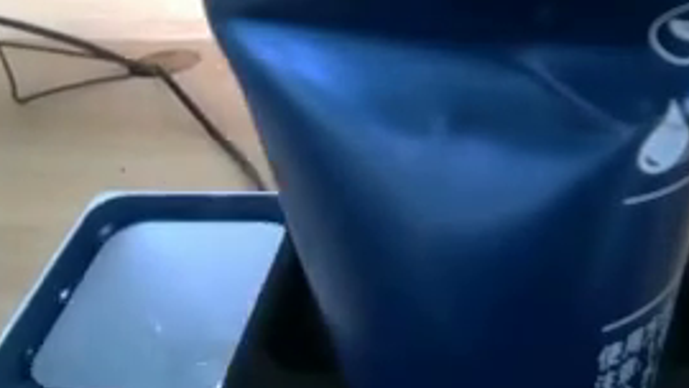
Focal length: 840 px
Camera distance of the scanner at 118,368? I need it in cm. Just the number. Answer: 23
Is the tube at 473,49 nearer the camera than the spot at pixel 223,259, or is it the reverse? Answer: tube at 473,49
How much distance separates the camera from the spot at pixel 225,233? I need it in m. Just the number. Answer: 0.27
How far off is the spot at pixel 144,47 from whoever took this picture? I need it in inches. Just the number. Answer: 23
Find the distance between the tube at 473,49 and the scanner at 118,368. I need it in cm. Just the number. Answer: 20
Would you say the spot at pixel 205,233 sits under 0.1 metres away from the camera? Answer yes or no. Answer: no
